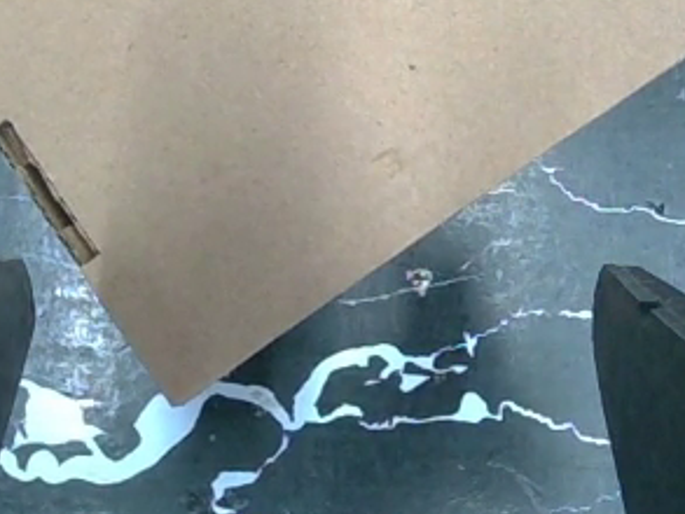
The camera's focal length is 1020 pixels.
Query: Checking: how far is the spot at pixel (585, 167) from my camera right now?
Options: 23.7 centimeters | 8.0 centimeters | 13.7 centimeters | 4.6 centimeters
Result: 23.7 centimeters
Query: Find the depth of the spot at pixel (300, 85).
Options: 37.4 centimeters | 18.4 centimeters
Result: 18.4 centimeters
Query: What is the direct line distance between the spot at pixel (429, 192) and the spot at pixel (19, 491)?
Options: 3.1 centimeters | 12.4 centimeters | 24.7 centimeters | 6.2 centimeters
Result: 12.4 centimeters
Query: what's the real distance the spot at pixel (85, 255) to the spot at pixel (585, 167)
Options: 11.8 centimeters | 8.0 centimeters
Result: 11.8 centimeters
Query: Is the gap between the camera and the spot at pixel (19, 491) smaller than 14 centimeters?
Options: Yes | No
Result: No
